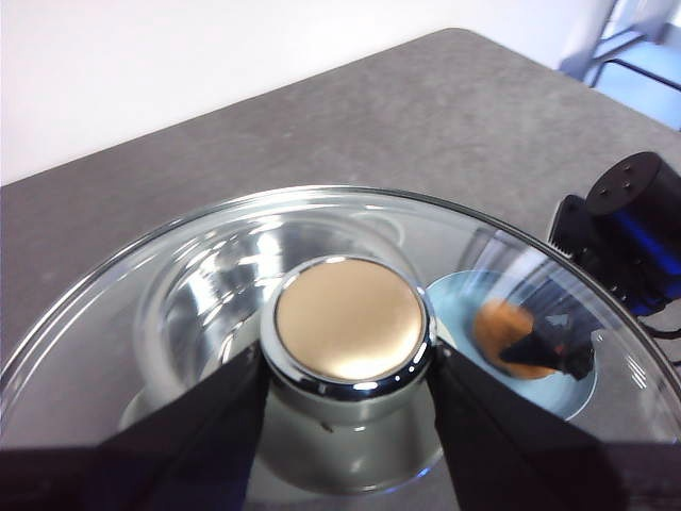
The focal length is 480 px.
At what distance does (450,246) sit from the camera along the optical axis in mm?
215

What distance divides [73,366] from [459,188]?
2.045ft

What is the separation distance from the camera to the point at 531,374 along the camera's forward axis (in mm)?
507

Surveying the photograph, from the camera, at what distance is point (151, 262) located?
197 millimetres

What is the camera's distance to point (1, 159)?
2.141ft

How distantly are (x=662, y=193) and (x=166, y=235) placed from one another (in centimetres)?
29.8

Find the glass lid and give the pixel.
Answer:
[117,318]

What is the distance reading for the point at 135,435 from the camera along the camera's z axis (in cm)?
8.3

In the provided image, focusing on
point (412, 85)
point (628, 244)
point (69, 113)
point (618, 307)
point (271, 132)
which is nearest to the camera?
point (618, 307)

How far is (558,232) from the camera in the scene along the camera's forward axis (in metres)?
0.380

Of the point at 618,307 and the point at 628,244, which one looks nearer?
the point at 618,307

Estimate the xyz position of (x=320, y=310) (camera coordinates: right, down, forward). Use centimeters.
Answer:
(-0.7, 1.3, 11.6)

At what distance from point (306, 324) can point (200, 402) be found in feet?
0.097

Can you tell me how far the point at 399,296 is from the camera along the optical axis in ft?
0.393

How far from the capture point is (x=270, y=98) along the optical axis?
0.864m

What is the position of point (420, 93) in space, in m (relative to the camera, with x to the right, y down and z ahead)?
(0.135, -0.304, 0.902)

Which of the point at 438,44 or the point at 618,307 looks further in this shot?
the point at 438,44

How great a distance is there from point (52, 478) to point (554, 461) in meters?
0.064
